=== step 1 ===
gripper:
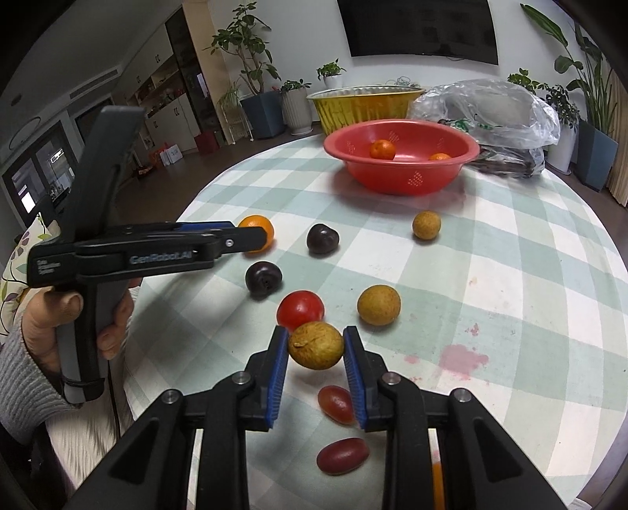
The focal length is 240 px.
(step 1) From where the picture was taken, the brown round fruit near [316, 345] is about 11 cm away.
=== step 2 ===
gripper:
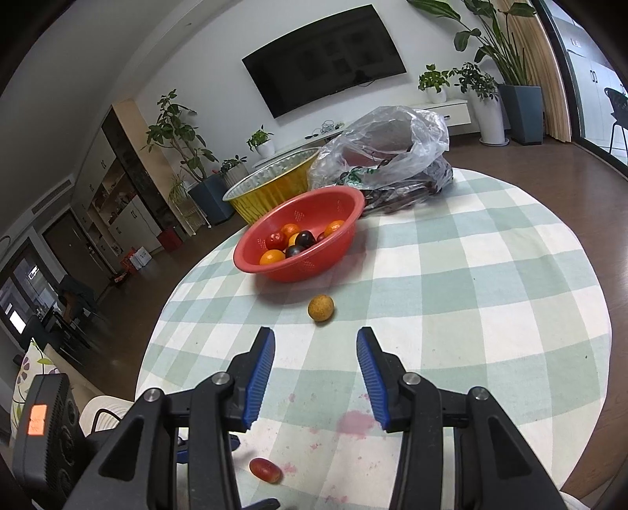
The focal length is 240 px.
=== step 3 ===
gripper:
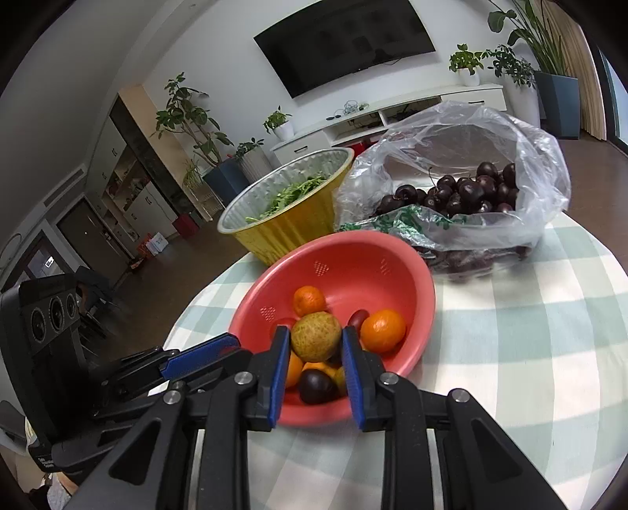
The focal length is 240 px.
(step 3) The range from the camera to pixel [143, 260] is 354 cm.
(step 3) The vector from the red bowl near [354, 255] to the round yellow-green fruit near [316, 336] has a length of 16 cm.
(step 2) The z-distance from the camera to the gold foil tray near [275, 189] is 42 cm.
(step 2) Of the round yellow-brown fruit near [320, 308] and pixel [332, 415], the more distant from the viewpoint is the round yellow-brown fruit near [320, 308].
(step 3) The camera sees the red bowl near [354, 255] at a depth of 25 cm.
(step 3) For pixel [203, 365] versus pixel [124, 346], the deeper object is pixel [124, 346].
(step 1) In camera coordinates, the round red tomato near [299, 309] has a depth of 15 cm.
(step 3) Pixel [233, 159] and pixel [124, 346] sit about 226 cm from each other.
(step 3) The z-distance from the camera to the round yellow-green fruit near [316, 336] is 11 cm.
